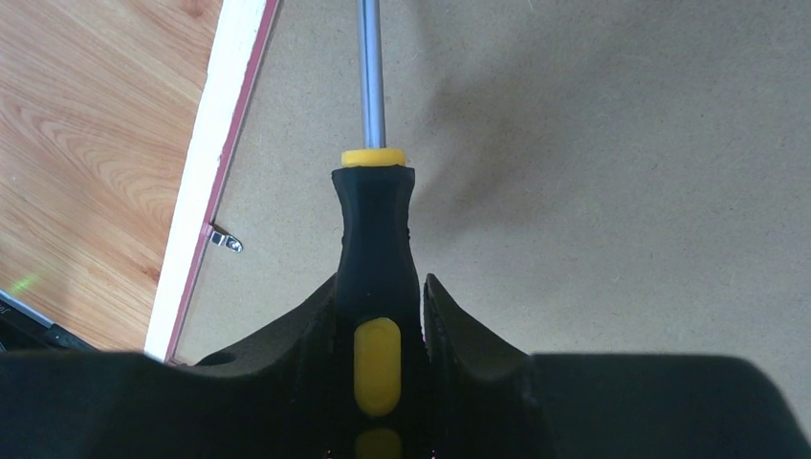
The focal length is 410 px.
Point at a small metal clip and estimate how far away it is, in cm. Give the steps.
Pixel: (221, 238)
Edge pixels: (210, 233), (242, 248)
Span in the image = sqrt((242 - 210)^2 + (248 - 233)^2) = 35 px
True span: about 1.7 cm
Distance from the camera = focal length * true span / span in the image = 410 * 1.7 / 35 = 19.9 cm
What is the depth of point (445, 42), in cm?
13.3
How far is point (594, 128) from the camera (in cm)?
13.3
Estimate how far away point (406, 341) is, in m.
0.11
